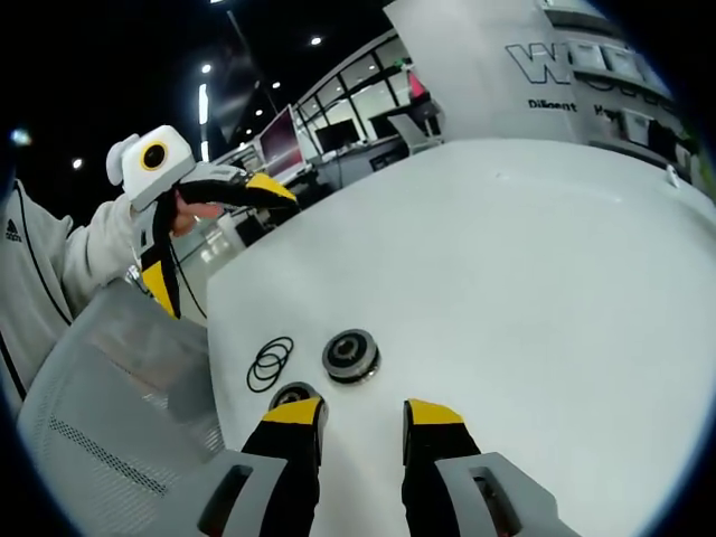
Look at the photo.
- 3D dist the spot at (403, 310) to the spot at (448, 138): 2.454 metres
- line length the spot at (380, 217) to the spot at (354, 101): 3.983 metres
- viewer distance to the spot at (354, 101): 3.079 metres
- the spot at (351, 349) / the spot at (430, 367) distance: 0.057 metres
- farther one between the spot at (380, 217) and the spot at (351, 349): The spot at (380, 217)
- the spot at (361, 184) distance from lens: 0.694 metres
